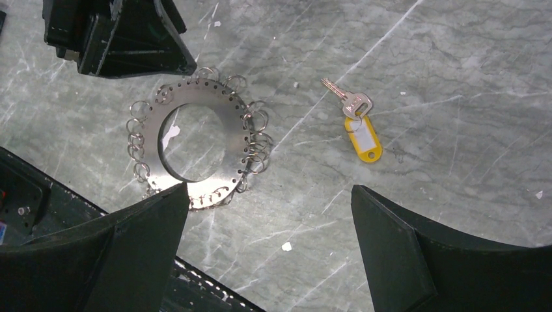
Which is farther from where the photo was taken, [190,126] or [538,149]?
[190,126]

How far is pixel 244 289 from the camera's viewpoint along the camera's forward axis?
0.968 ft

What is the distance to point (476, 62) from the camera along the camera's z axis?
0.236 metres

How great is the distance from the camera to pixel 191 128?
31.0 cm

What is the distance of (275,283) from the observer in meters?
0.286

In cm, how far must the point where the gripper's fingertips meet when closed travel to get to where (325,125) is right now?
13.8

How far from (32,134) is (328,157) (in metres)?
0.397

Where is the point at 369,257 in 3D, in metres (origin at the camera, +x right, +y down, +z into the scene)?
(0.037, 0.043, 0.119)

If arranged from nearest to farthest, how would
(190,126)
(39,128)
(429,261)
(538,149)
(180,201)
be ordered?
(429,261) → (180,201) → (538,149) → (190,126) → (39,128)

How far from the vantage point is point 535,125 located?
22.5 cm

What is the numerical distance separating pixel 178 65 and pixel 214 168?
116 millimetres

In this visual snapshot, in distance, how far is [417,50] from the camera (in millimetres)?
248

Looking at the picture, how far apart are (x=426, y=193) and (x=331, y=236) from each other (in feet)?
0.310

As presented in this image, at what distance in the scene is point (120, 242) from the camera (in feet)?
0.282

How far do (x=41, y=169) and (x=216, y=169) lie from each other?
26.1 cm

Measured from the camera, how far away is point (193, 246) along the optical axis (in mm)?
311

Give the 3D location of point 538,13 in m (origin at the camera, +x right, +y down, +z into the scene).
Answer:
(0.206, -0.113, 0.224)

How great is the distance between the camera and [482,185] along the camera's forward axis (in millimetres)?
235

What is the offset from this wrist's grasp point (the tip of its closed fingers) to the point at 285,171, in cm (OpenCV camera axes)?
(1.0, -0.2, 13.2)

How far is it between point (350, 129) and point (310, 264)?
136 mm

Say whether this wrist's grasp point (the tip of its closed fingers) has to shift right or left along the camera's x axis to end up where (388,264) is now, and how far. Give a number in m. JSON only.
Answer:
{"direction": "right", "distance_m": 0.043}

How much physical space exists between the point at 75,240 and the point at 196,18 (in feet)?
0.960

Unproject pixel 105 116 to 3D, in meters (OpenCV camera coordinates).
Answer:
(-0.216, -0.047, 0.344)

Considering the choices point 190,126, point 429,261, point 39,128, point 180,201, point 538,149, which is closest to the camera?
point 429,261

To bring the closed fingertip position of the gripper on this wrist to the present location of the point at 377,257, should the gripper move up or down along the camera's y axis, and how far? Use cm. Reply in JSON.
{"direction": "down", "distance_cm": 2.1}

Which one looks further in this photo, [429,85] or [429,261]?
[429,85]

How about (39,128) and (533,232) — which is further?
(39,128)
